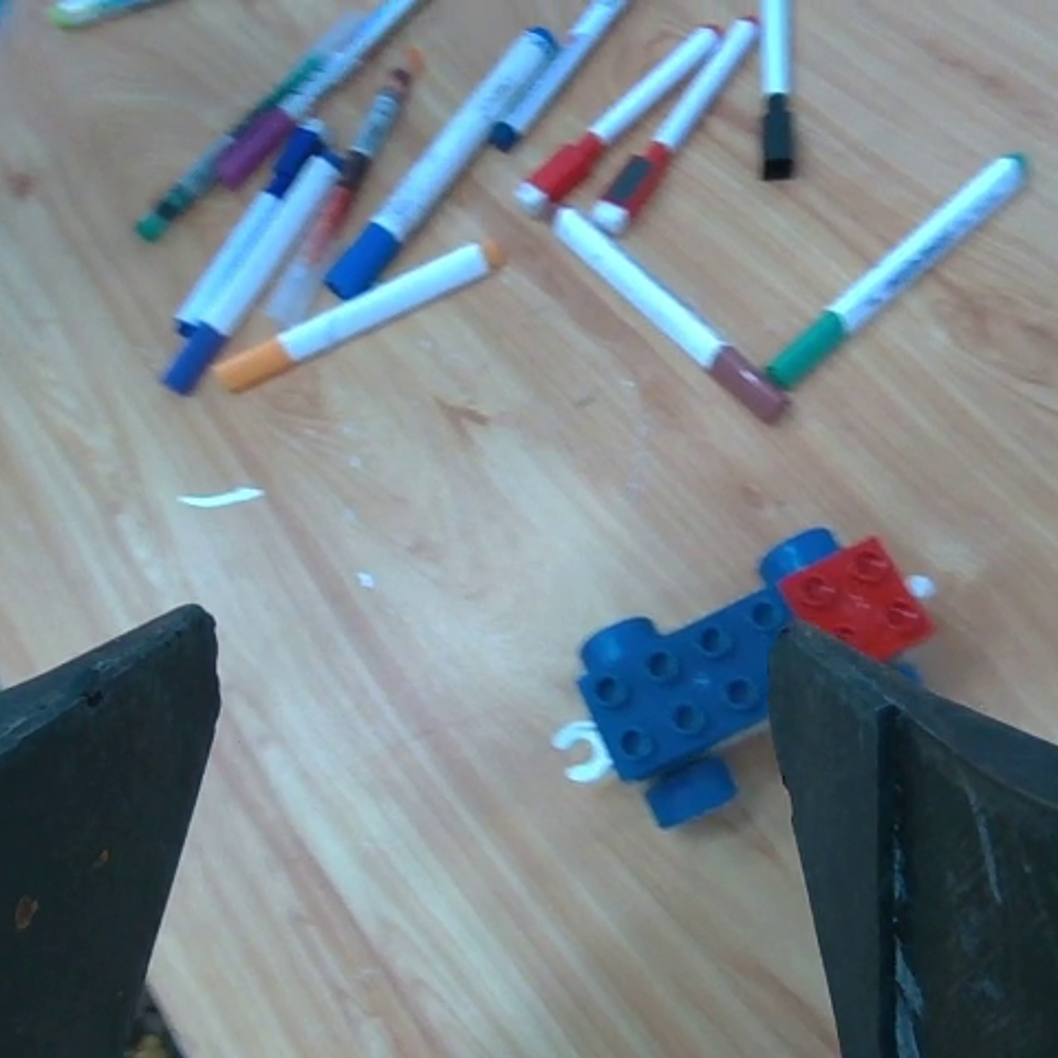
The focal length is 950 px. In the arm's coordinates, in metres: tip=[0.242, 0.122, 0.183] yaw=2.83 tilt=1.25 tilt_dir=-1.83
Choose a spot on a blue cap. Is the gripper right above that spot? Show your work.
Blue cap: pixel (371, 252)
Going straight down, the gripper lands at: (601, 762)
Gap right in the picture ≈ -0.084 m
Gap up in the picture ≈ 0.200 m
Picture right, in the arm's axes = (cos(yaw), sin(yaw)) = (cos(2.83), sin(2.83)) = (-0.952, 0.307)
Picture up, in the arm's axes = (-sin(yaw), cos(yaw)) = (-0.307, -0.952)
Move = gap right · picture right + gap up · picture up = -0.084 · (-0.952, 0.307) + 0.200 · (-0.307, -0.952) = (0.019, -0.216) m
New position = tip + move = (0.242, 0.122) + (0.019, -0.216) = (0.261, -0.094) m
Length of the move = √(0.019² + (-0.216)²) = 0.217 m
Lined up (within 0.02 m)? 0.217 ≥ 0.02, so no
